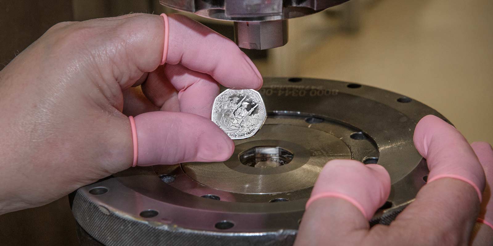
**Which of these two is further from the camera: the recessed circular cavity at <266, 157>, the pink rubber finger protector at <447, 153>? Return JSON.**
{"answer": "recessed circular cavity"}

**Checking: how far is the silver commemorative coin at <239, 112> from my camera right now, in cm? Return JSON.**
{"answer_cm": 39.5}

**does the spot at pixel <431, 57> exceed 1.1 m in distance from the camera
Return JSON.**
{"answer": false}

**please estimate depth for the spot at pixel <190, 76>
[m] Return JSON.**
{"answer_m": 0.392}

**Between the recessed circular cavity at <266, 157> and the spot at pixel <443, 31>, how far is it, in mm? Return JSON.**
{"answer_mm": 180}

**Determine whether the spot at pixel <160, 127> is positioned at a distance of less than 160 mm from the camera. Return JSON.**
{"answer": false}

